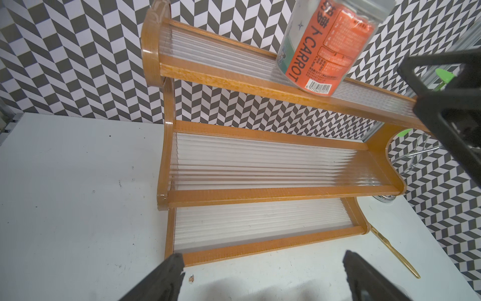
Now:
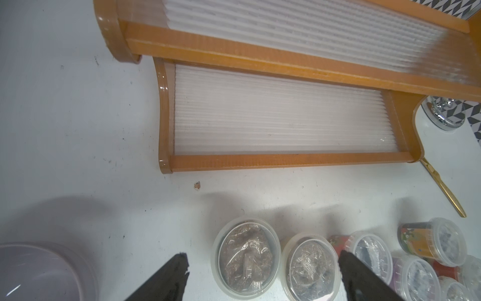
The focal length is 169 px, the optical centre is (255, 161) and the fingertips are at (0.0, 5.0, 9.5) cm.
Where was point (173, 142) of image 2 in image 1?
[174, 241]
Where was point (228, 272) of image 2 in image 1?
out of view
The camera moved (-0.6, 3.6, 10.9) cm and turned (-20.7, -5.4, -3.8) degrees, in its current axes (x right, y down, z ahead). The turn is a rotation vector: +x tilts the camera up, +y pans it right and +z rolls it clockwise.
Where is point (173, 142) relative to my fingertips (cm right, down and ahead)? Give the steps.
Match in image 1: (174, 241)
Lens distortion: small, but non-square pixels can throw off triangulation
Estimated depth ≈ 25.0 cm
Right of the camera = (x - centre x) × depth / focal length = (173 - 255) × 25.0 / 169 = -12.1 cm
Down from the camera = (y - centre y) × depth / focal length = (142 - 161) × 25.0 / 169 = -2.8 cm
From the fingertips = (right, down, depth) - fingertips = (-12.1, -2.8, 25.0) - (0.0, 5.0, 9.5) = (-12.1, -7.8, 15.5) cm
Between the fingers? no
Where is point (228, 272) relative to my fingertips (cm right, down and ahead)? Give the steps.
Match in image 1: out of view, so can't triangulate
Estimated depth ≈ 18.2 cm
Right of the camera ≈ -2.9 cm
Down from the camera ≈ 11.2 cm
From the fingertips = (right, down, depth) - fingertips = (-2.9, 11.2, 18.2) - (0.0, 5.0, 9.5) = (-2.9, 6.2, 8.7) cm
Between the fingers? no
